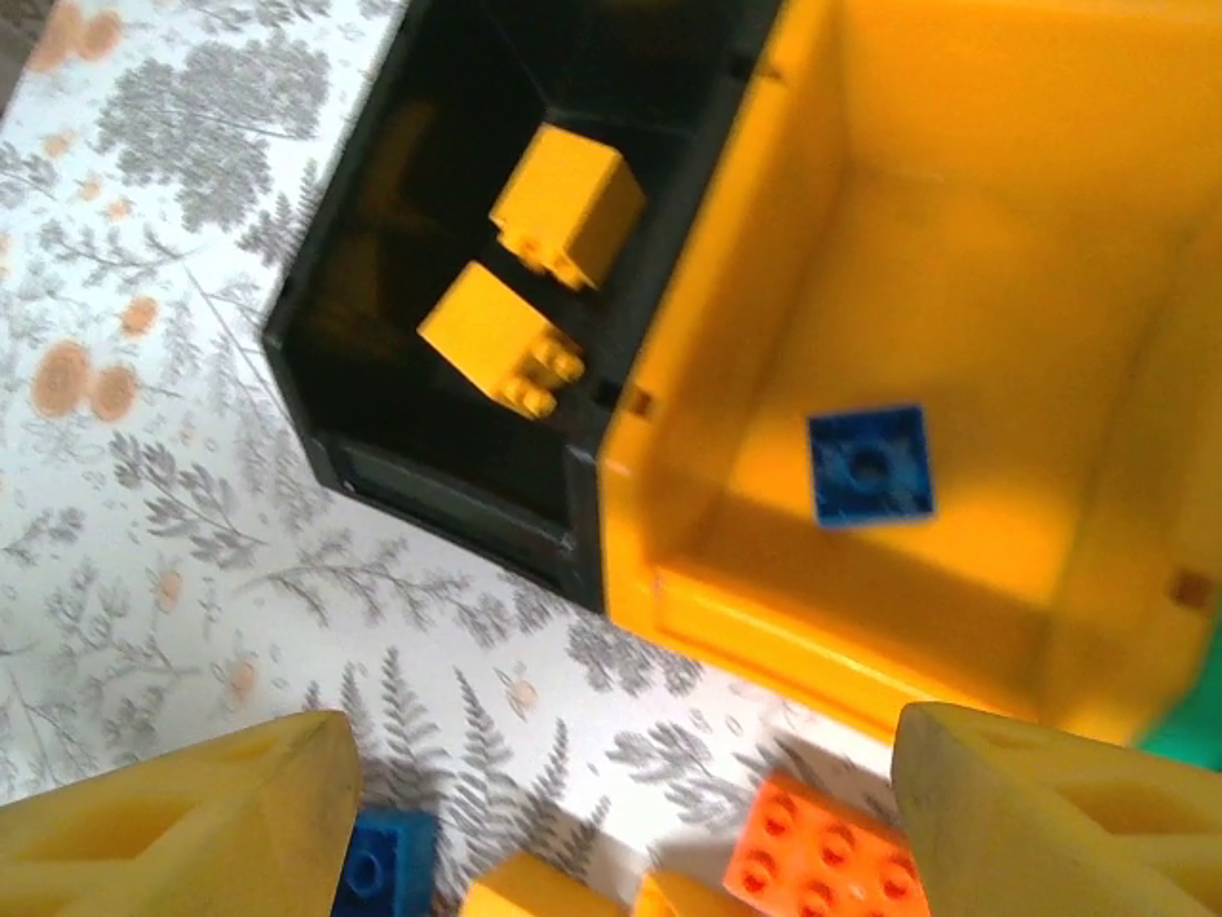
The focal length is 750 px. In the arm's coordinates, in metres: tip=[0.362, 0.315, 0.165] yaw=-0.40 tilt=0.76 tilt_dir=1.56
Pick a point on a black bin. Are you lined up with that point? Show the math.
Black bin: pixel (363, 383)
Where the gripper would land if it went straight down: (770, 693)
Gap right in the picture ≈ -0.130 m
Gap up in the picture ≈ 0.101 m
Picture right, in the arm's axes = (cos(yaw), sin(yaw)) = (cos(-0.40), sin(-0.40)) = (0.921, -0.389)
Picture up, in the arm's axes = (-sin(yaw), cos(yaw)) = (0.389, 0.921)
Move = gap right × picture right + gap up × picture up = -0.130 × (0.921, -0.389) + 0.101 × (0.389, 0.921) = (-0.080, 0.144) m
Goal = tip + move = (0.362, 0.315) + (-0.080, 0.144) = (0.282, 0.459) m
Length of the move = √((-0.080)² + 0.144²) = 0.165 m
Lined up (within 0.02 m)? 0.165 ≥ 0.02, so no
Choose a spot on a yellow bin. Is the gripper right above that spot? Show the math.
Yellow bin: pixel (955, 191)
Where the gripper would land if it went straight down: (770, 693)
Gap right in the picture ≈ 0.065 m
Gap up in the picture ≈ 0.150 m
Picture right, in the arm's axes = (cos(yaw), sin(yaw)) = (cos(-0.40), sin(-0.40)) = (0.921, -0.389)
Picture up, in the arm's axes = (-sin(yaw), cos(yaw)) = (0.389, 0.921)
Move = gap right × picture right + gap up × picture up = 0.065 × (0.921, -0.389) + 0.150 × (0.389, 0.921) = (0.118, 0.113) m
Goal = tip + move = (0.362, 0.315) + (0.118, 0.113) = (0.480, 0.428) m
Length of the move = √(0.118² + 0.113²) = 0.163 m
Lined up (within 0.02 m)? 0.163 ≥ 0.02, so no
